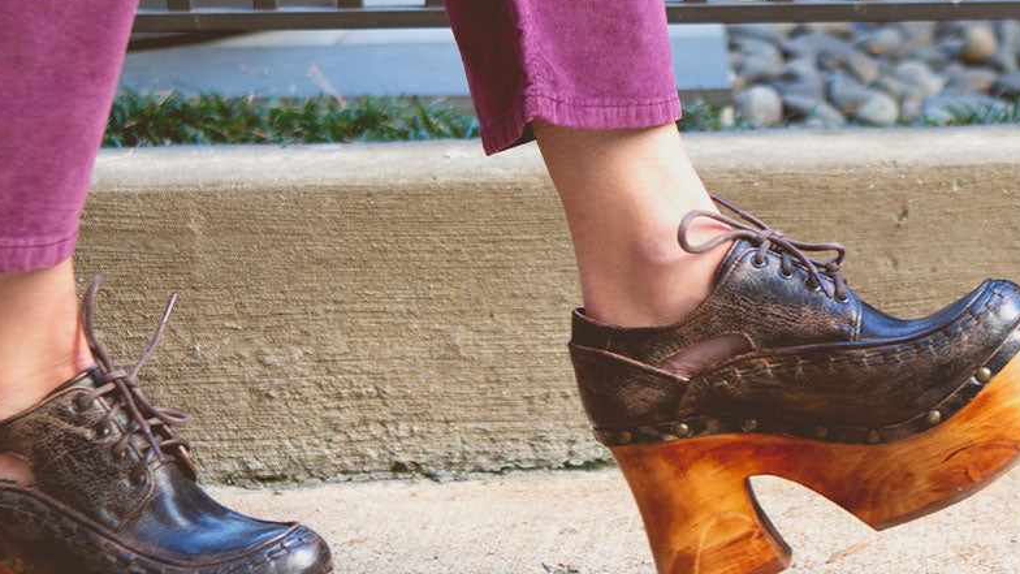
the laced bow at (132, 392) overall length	0.11 metres
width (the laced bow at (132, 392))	0.07 metres
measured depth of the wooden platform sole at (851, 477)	1.41 metres
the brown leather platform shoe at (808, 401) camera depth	1.40 metres
